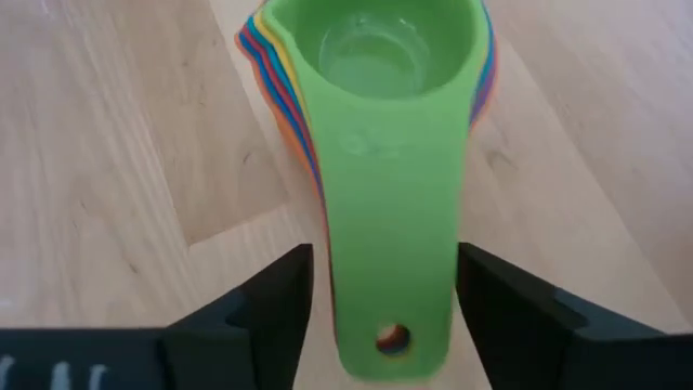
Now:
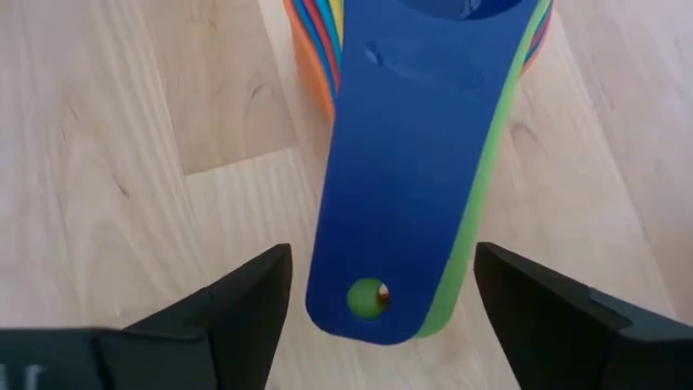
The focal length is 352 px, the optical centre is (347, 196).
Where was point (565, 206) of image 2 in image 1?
[552, 224]
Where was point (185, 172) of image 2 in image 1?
[188, 243]
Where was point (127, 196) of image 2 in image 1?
[136, 273]
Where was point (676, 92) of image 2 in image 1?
[635, 102]
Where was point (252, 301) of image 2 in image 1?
on the gripper
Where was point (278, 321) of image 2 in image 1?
on the gripper
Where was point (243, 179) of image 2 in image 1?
[243, 242]
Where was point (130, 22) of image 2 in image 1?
[127, 113]
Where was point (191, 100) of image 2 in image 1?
[187, 175]
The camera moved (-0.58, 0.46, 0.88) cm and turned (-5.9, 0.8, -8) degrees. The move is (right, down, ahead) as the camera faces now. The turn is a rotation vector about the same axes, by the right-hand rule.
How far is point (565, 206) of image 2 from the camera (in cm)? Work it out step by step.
Same point in image 1: (552, 224)
Lens distortion: small
Without the rotation = (552, 224) rotated by (5.9, -0.8, 8) degrees = (541, 215)
Parallax in x = 541 - 565 = -24 px
Pixels from centre = 541 - 347 = 194 px
Depth = (focal length × move right - pixels from centre × move ahead) / parallax = (352 × (-0.58) - 194 × 0.88) / (-24) = (-204.16 - 170.72) / (-24) = -374.88 / (-24) = 15.6 cm
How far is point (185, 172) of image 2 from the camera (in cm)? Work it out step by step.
Same point in image 1: (188, 243)
Lens distortion: small
Without the rotation = (188, 243) rotated by (5.9, -0.8, 8) degrees = (180, 184)
Parallax in y = 184 - 172 = 12 px
Pixels from centre = 184 - 196 = -12 px
Depth = (focal length × move down - pixels from centre × move ahead) / parallax = (352 × 0.46 - (-12) × 0.88) / 12 = (161.92 - (-10.56)) / 12 = 172.48 / 12 = 14.4 cm
